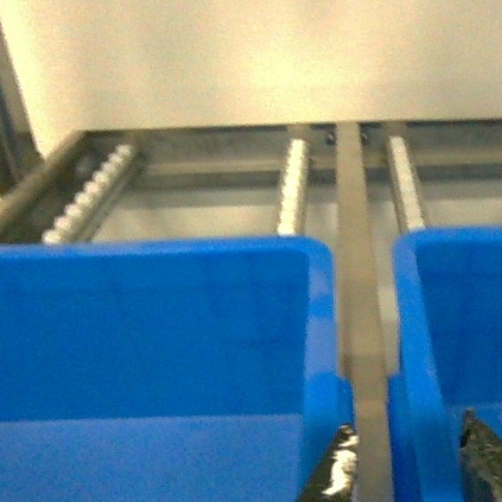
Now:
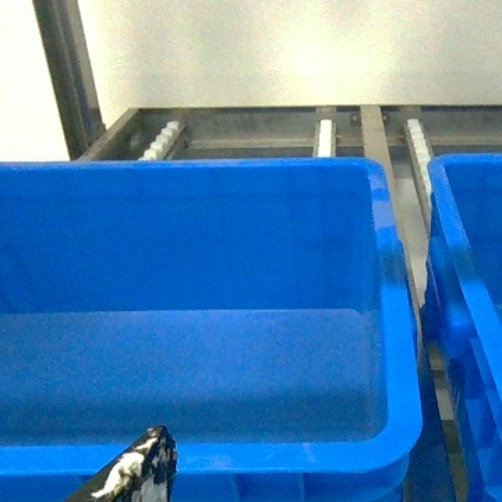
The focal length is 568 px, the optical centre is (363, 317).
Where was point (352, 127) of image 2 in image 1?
[327, 147]
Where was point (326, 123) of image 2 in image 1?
[298, 143]
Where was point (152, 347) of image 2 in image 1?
[44, 477]
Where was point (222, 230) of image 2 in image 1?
[126, 329]
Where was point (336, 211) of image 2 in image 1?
[274, 304]
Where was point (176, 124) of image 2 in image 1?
[128, 148]
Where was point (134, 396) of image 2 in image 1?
out of view
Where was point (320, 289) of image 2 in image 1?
[262, 393]
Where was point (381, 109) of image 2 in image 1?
[360, 126]
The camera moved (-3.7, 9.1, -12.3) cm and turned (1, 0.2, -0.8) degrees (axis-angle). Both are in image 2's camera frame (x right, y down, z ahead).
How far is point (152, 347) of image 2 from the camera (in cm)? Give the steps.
Match in image 1: (44, 477)
Lens distortion: small
Without the rotation = (44, 477) rotated by (-1, -0.2, 0.8) degrees = (37, 484)
Disparity in y = 484 - 347 = 137 px
Pixels from centre = 484 - 317 = 167 px
Depth = (focal length * move down - pixels from centre * move ahead) / disparity = (568 * 9.1 - 167 * (-12.3)) / 137 = (5168.8 - (-2054.1)) / 137 = 7222.9 / 137 = 52.7 cm
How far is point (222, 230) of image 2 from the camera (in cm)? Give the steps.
Match in image 1: (126, 329)
Lens distortion: small
Without the rotation = (126, 329) rotated by (-1, -0.2, 0.8) degrees = (123, 336)
Disparity in y = 336 - 230 = 106 px
Pixels from centre = 336 - 317 = 19 px
Depth = (focal length * move down - pixels from centre * move ahead) / disparity = (568 * 9.1 - 19 * (-12.3)) / 106 = (5168.8 - (-233.7)) / 106 = 5402.5 / 106 = 51.0 cm
